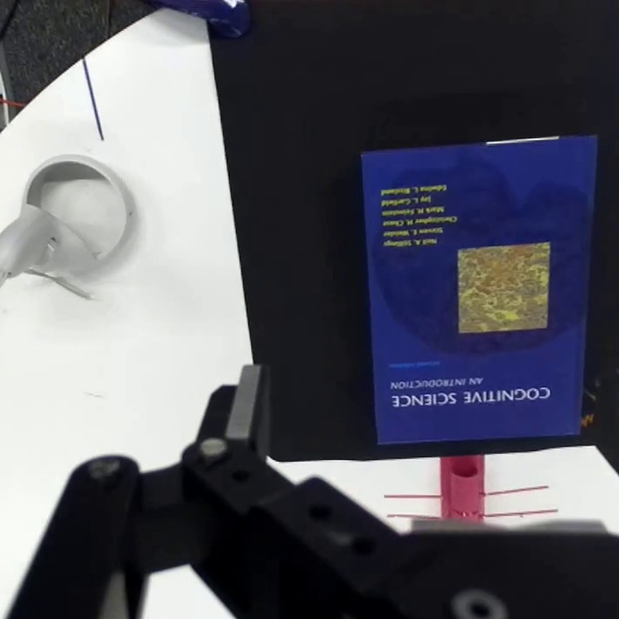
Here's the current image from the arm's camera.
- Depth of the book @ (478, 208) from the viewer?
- 476 millimeters
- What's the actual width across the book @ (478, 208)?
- 179 millimeters
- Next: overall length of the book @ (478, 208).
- 258 millimeters
